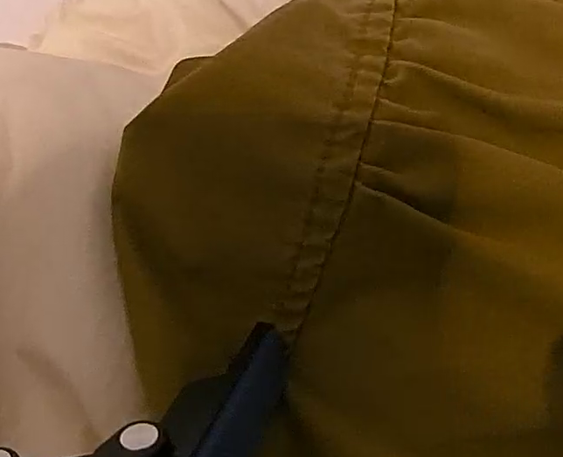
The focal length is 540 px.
Prompt: the camera and point (426, 349) more than 18 centimetres apart? True or false?
Response: false

Prompt: Report the depth value at point (373, 55). In centimeters, please.
Response: 11.8

Prompt: What's the 3D distance point (294, 100) to point (340, 242) in centimeters?
Response: 3.3

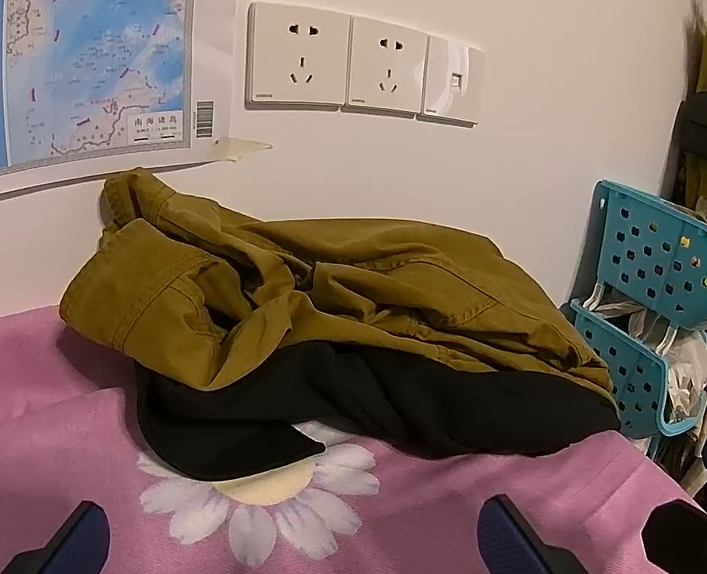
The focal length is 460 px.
Prompt: the camera and point (613, 319) more than 40 centimetres apart? True or false?
Response: true

Prompt: Report the depth value at point (278, 370). In centimeters, please.
Response: 24.1

Prompt: What's the 3D distance point (399, 341) to point (613, 319) in centimeters?
Response: 60.6

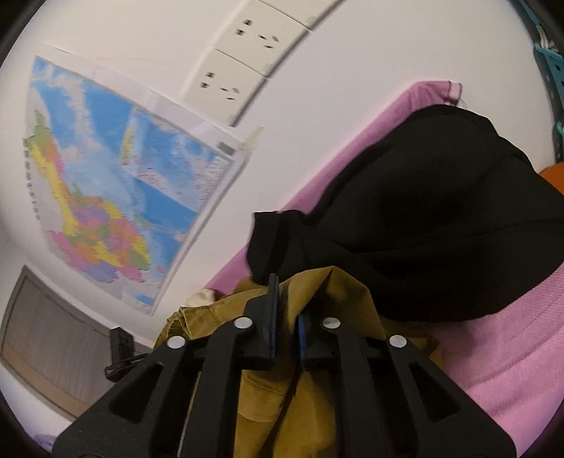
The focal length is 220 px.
Prompt: the camera and point (160, 272) more than 30 centimetres apart? True or false?
Response: true

Prompt: Report the depth value at point (405, 116). In centimeters, please.
Response: 22.7

Prompt: What's the 3D distance point (117, 178) to point (160, 272) in centimeters?
Response: 31.1

